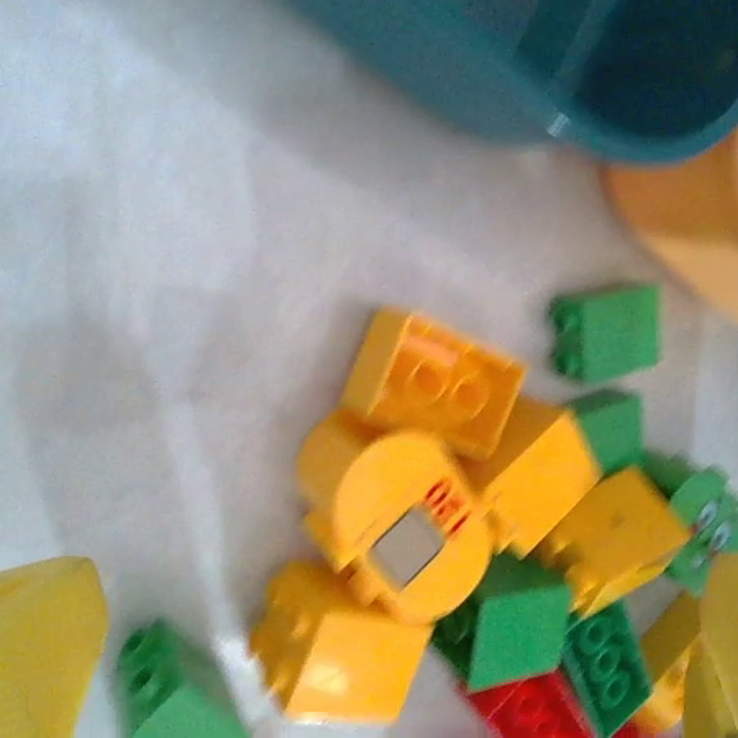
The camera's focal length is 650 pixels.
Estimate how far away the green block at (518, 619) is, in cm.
21.4
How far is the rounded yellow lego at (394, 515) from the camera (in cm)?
19.7
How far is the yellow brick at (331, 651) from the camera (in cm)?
19.4
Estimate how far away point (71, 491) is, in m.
0.166
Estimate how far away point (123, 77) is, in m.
0.156
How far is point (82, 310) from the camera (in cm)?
16.1
